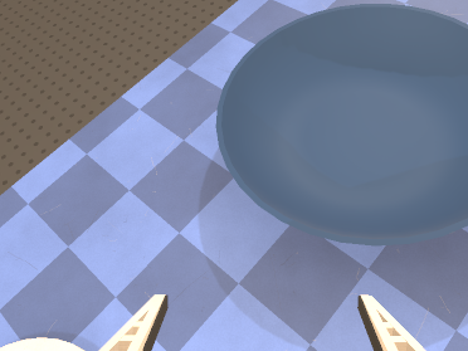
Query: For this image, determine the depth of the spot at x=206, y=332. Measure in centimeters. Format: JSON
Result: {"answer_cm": 20.6}
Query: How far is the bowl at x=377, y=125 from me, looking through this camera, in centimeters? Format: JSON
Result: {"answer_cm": 24.4}
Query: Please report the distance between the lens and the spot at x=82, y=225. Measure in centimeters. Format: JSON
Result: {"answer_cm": 25.2}
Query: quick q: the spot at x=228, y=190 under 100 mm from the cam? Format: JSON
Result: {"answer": false}
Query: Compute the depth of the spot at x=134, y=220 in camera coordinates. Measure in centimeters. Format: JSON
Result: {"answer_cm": 24.7}
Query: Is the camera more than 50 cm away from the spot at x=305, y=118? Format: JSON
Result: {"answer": false}
